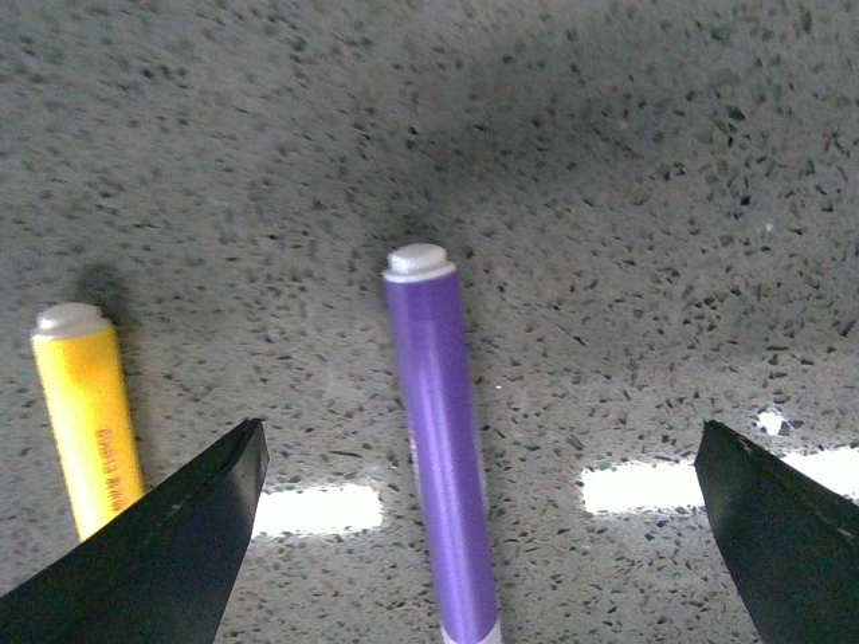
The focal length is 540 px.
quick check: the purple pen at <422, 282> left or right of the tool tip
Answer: Left.
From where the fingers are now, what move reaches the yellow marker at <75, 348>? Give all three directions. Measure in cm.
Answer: 9.1 cm left, 0.4 cm up and 2.8 cm forward.
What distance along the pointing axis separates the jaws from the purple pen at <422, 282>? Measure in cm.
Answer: 2.6 cm.
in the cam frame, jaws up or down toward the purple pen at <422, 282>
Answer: Up.
